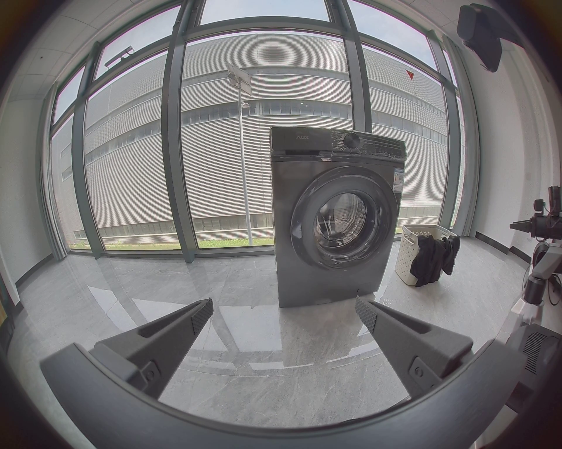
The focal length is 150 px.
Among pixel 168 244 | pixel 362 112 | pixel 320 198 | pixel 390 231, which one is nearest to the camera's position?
pixel 320 198

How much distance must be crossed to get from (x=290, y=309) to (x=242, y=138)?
118.0cm

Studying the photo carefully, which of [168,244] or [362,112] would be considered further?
[168,244]

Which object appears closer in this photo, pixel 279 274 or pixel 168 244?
pixel 279 274

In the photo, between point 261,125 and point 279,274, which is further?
point 261,125

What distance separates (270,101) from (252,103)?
5.46 inches

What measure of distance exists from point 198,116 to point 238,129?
0.347 metres

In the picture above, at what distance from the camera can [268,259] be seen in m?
1.227

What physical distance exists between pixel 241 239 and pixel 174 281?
64.0 centimetres

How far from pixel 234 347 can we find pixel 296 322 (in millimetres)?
310

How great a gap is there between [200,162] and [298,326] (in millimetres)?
1290

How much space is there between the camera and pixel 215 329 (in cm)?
61.3

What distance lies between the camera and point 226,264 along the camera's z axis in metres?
1.159

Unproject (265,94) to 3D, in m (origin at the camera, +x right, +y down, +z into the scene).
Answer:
(-0.117, -0.972, 0.919)

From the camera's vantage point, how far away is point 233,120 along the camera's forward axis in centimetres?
98.0

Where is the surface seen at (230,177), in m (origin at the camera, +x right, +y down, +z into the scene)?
(-0.394, -0.366, 1.130)

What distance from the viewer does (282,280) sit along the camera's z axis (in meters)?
0.662

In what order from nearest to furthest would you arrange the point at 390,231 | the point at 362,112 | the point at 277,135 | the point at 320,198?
1. the point at 277,135
2. the point at 320,198
3. the point at 390,231
4. the point at 362,112

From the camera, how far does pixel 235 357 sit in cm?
49.0

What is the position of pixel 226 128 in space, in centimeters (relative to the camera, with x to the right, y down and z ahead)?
(-41.2, -72.8, 99.8)

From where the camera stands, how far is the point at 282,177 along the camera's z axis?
51.4 cm

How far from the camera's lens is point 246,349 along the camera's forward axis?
0.527m

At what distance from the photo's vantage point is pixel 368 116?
2.920 feet
